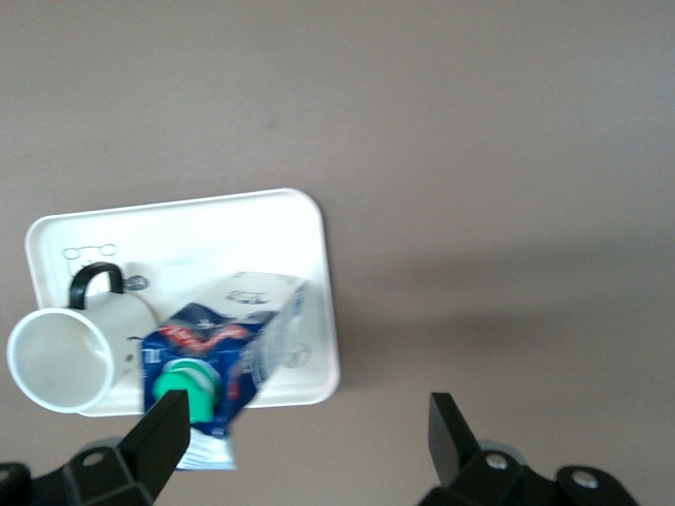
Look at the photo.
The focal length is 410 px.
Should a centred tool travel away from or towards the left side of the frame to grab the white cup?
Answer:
towards
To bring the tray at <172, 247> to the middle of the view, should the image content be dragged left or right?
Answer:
right
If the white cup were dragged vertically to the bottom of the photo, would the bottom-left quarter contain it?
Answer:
yes
